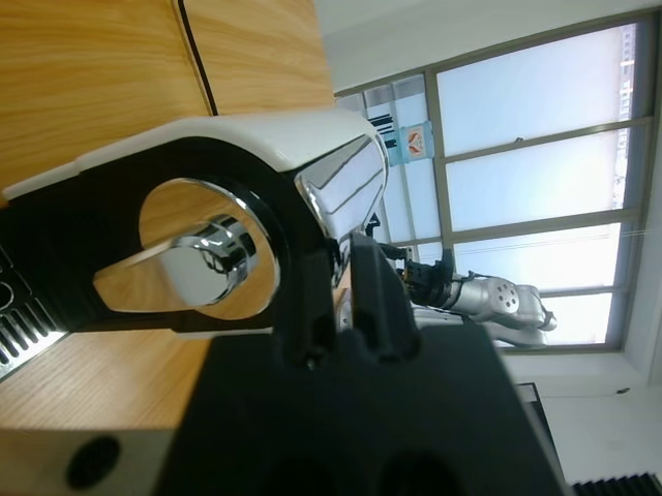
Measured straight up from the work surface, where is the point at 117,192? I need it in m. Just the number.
0.128

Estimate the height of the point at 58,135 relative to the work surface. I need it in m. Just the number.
0.000

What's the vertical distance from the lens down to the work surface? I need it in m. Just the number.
0.260

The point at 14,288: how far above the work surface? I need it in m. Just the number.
0.027

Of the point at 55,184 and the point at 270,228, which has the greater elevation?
point at 270,228

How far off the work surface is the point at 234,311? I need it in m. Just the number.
0.167

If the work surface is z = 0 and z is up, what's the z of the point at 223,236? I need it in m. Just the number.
0.185

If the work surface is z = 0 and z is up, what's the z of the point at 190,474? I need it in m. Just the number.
0.226

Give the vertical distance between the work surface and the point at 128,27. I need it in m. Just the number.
0.000

